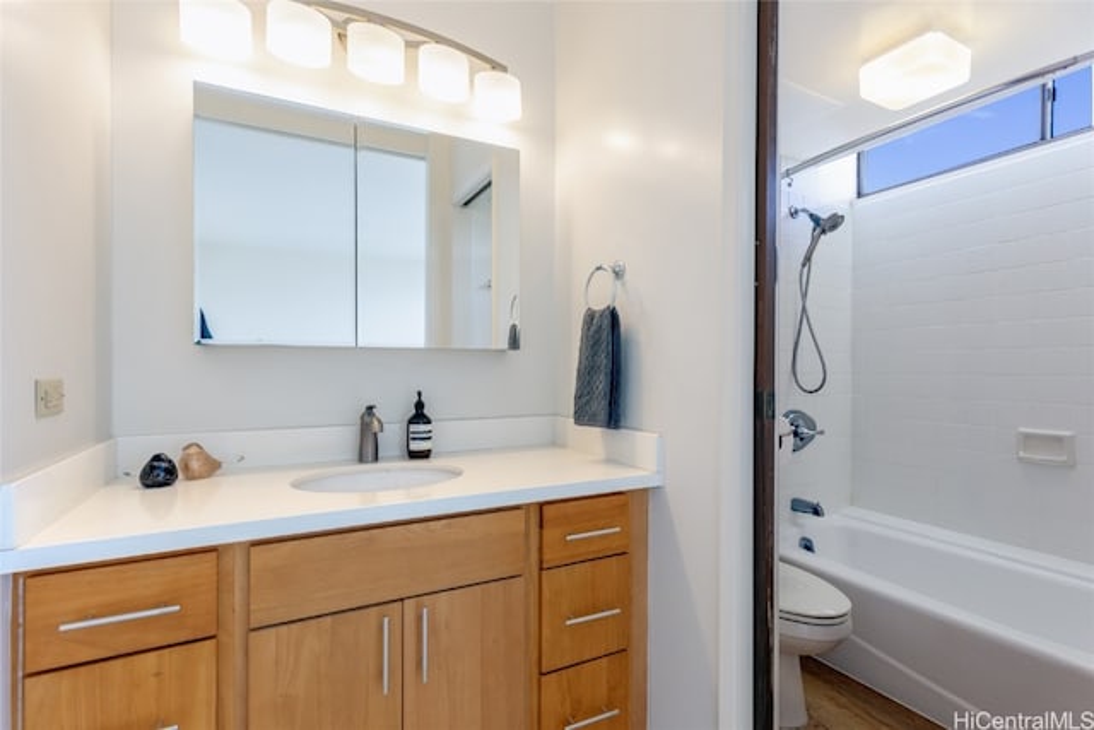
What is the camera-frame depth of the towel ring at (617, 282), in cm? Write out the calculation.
Edges: (604, 263), (589, 308)
True size parallel to the image plane ≈ 15.2 cm
Size in the image = √((604 - 589)² + (308 - 263)²) = 47 px
Focal length ≈ 520 px
Distance = focal length × true size / size in the image = 520 × 15.2 / 47 = 168.2 cm
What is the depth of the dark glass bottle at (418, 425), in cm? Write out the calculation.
Edges: (419, 390), (419, 459)
True size parallel to the image plane ≈ 22.2 cm
Size in the image = 459 - 390 = 69 px
Distance = focal length × true size / size in the image = 520 × 22.2 / 69 = 167.3 cm
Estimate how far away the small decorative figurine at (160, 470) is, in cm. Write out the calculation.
Edges: (139, 473), (178, 473)
True size parallel to the image plane ≈ 9.5 cm
Size in the image = 178 - 139 = 39 px
Distance = focal length × true size / size in the image = 520 × 9.5 / 39 = 126.7 cm
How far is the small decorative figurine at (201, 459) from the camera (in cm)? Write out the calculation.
Edges: (177, 463), (221, 463)
True size parallel to the image plane ≈ 11.3 cm
Size in the image = 221 - 177 = 44 px
Distance = focal length × true size / size in the image = 520 × 11.3 / 44 = 133.5 cm
